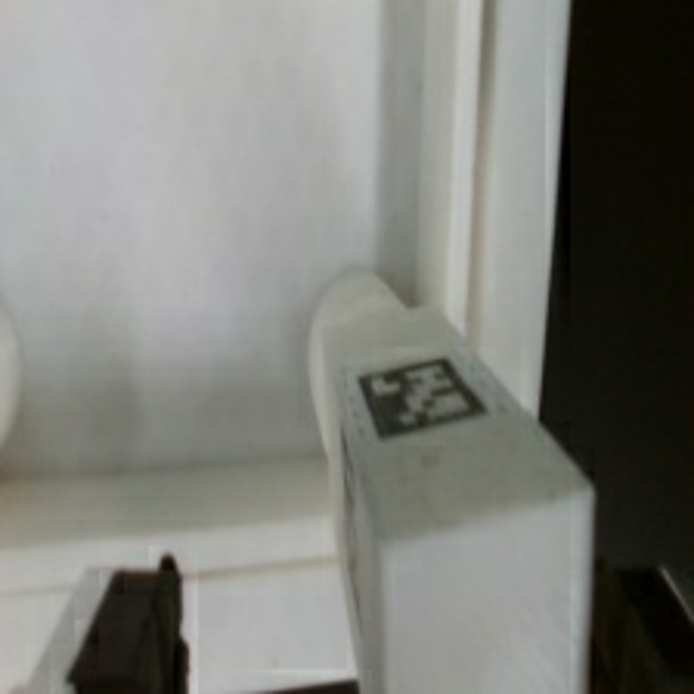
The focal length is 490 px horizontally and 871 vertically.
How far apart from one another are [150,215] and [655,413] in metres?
0.185

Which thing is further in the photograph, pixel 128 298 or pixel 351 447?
pixel 128 298

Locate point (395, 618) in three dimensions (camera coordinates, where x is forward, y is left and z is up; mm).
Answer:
(64, -6, -21)

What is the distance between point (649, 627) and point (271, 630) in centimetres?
9.7

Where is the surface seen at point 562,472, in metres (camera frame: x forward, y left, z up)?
(0.071, -0.030, -0.011)

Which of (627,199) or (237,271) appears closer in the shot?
(237,271)

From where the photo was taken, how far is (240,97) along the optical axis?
0.143m

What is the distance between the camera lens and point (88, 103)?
0.135 meters

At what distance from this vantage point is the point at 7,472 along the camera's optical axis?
5.59 inches

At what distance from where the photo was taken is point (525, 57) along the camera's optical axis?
0.130m

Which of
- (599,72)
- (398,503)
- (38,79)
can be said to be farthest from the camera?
(599,72)

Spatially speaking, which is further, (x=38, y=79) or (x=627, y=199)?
(x=627, y=199)

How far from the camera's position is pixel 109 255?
0.141 m

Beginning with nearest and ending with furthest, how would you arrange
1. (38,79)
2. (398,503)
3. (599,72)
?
1. (398,503)
2. (38,79)
3. (599,72)

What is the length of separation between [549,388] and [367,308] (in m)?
0.081

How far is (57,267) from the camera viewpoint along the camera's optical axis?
5.44 inches

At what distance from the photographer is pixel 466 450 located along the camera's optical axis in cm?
7.8

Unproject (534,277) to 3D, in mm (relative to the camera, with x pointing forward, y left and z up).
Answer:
(139, -51, 10)

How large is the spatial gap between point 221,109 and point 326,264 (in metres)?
0.040

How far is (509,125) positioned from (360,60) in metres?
0.046

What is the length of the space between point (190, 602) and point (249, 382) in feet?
0.132

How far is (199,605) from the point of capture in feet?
0.435

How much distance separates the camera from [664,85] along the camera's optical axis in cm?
17.2
